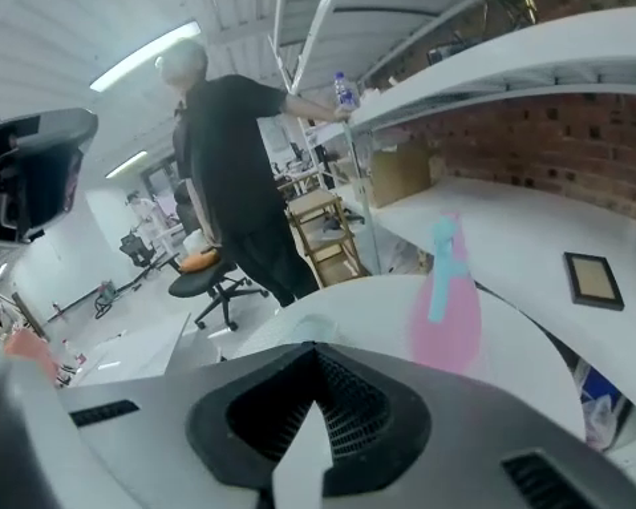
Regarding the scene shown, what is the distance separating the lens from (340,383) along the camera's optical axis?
85mm

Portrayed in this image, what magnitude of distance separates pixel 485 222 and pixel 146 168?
660.3cm

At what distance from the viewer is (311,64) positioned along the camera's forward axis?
823 mm

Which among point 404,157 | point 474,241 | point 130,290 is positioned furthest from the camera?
point 130,290

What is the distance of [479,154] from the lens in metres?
0.799

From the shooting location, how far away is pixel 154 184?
14.220 ft

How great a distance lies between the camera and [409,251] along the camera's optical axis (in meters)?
1.194

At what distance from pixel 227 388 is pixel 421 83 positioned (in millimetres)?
526

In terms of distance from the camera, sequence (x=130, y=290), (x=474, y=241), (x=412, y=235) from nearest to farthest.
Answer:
(x=474, y=241)
(x=412, y=235)
(x=130, y=290)

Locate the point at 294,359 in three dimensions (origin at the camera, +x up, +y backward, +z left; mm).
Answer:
(-50, -89, 11)

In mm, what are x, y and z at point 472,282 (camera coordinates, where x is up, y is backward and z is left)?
(-27, -159, -143)

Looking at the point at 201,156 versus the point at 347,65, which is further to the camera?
the point at 347,65

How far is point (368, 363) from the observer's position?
0.279 ft

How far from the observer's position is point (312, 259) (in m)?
1.091

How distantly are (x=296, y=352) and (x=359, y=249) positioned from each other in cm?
153.8

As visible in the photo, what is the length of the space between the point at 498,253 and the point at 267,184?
0.909 m

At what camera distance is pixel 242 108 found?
0.699m

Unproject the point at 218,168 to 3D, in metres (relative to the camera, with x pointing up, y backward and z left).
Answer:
(0.366, -0.760, 0.423)

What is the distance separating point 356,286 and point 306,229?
1077 mm

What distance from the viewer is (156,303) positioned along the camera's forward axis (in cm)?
236.7

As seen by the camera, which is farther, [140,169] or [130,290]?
[140,169]

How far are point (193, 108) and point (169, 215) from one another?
9.690ft
